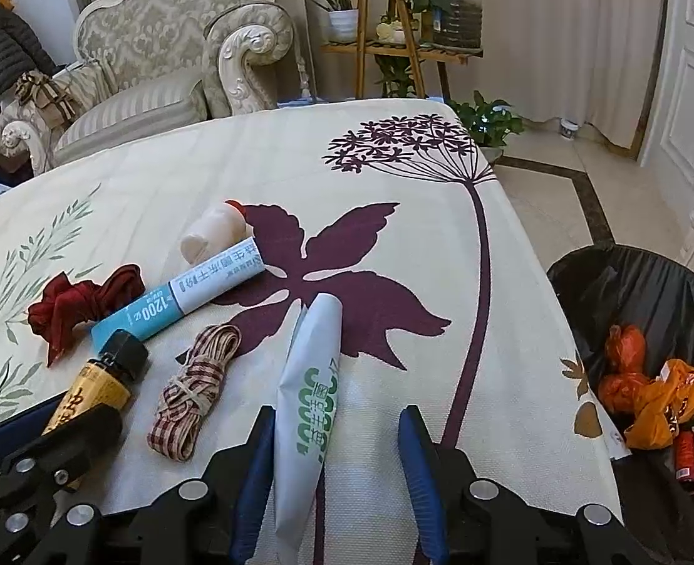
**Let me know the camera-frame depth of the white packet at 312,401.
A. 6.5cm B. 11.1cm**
B

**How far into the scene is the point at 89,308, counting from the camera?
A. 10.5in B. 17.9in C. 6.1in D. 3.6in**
C

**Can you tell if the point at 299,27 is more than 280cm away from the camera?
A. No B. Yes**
A

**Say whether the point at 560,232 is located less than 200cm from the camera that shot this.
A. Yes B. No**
A

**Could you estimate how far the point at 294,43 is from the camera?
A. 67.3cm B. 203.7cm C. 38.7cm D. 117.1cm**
D

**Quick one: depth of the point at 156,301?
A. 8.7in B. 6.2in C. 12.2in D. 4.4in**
B

